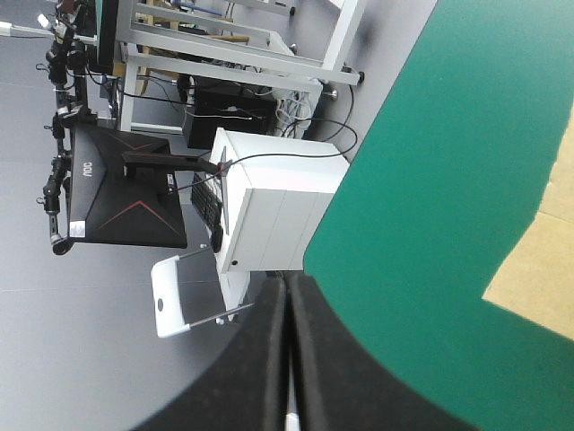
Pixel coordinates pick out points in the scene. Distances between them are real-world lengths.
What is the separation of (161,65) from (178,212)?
3.087 feet

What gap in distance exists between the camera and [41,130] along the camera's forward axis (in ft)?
10.972

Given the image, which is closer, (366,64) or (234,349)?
(234,349)

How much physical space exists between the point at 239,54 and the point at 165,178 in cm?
72.4

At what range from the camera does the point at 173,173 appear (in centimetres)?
185.3

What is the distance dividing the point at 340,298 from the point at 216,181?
1.318 metres

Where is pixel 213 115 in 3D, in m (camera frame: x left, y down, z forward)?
(0.383, -0.428, 2.416)

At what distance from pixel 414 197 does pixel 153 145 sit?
1655mm

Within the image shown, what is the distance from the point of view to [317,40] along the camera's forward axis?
2.504m

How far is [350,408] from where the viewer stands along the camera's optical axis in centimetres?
6.2

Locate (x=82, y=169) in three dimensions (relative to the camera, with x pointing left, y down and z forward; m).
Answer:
(0.794, -0.097, 1.761)

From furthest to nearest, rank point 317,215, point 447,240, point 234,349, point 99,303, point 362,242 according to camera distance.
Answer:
1. point 99,303
2. point 317,215
3. point 362,242
4. point 447,240
5. point 234,349

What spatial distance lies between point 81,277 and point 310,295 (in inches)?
104.53

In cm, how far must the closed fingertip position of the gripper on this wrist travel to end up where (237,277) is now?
204.0

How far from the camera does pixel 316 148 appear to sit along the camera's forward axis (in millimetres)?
2089

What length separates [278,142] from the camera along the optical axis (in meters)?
2.020

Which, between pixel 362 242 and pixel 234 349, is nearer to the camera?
pixel 234 349

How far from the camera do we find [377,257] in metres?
0.552

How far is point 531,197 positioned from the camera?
36.9 cm

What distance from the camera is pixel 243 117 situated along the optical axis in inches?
94.56

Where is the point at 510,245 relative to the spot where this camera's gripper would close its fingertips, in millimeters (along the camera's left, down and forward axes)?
(-193, 13, 264)

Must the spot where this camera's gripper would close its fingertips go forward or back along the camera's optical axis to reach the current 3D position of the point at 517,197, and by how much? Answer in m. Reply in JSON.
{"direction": "forward", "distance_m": 0.260}

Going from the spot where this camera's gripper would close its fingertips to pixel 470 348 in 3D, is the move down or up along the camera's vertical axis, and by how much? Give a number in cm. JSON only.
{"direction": "down", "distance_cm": 11.3}

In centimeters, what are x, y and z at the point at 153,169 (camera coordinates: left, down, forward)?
(53.0, -10.1, 181.9)

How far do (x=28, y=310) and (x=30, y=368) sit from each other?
0.322m

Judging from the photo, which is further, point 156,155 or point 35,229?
point 35,229

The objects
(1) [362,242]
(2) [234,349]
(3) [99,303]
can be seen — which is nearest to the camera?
(2) [234,349]
